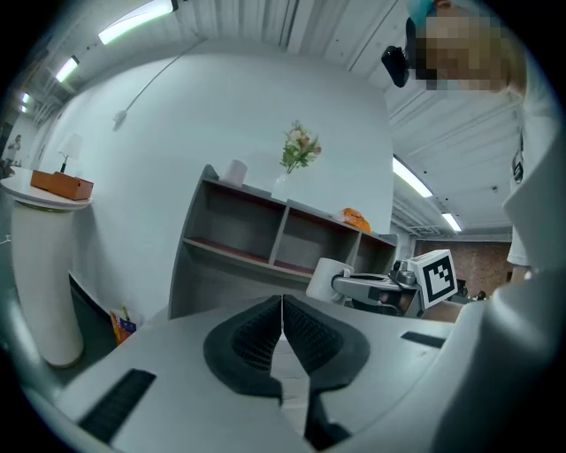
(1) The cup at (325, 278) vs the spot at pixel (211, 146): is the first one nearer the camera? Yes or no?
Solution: Yes
